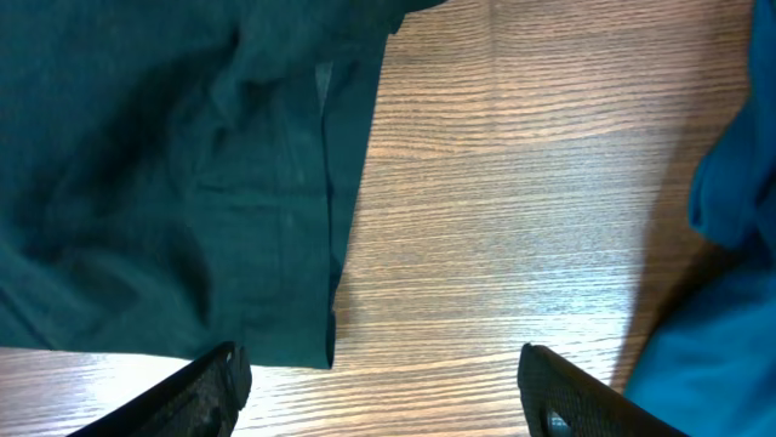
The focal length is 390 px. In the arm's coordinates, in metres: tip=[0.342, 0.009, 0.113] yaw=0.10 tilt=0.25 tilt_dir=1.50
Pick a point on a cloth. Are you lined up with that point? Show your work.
Cloth: at (187, 105)
Going straight down, the gripper lands at: (375, 240)
Gap right in the picture ≈ -0.097 m
Gap up in the picture ≈ 0.072 m
Picture right, in the arm's axes = (cos(yaw), sin(yaw)) = (cos(0.10), sin(0.10)) = (0.995, 0.100)
Picture up, in the arm's axes = (-sin(yaw), cos(yaw)) = (-0.100, 0.995)
Move = gap right × picture right + gap up × picture up = -0.097 × (0.995, 0.100) + 0.072 × (-0.100, 0.995) = (-0.104, 0.062) m
Goal = tip + move = (0.342, 0.009) + (-0.104, 0.062) = (0.238, 0.071) m
Distance to move = √((-0.104)² + 0.062²) = 0.121 m
Lined up (within 0.02 m)? 0.121 ≥ 0.02, so no
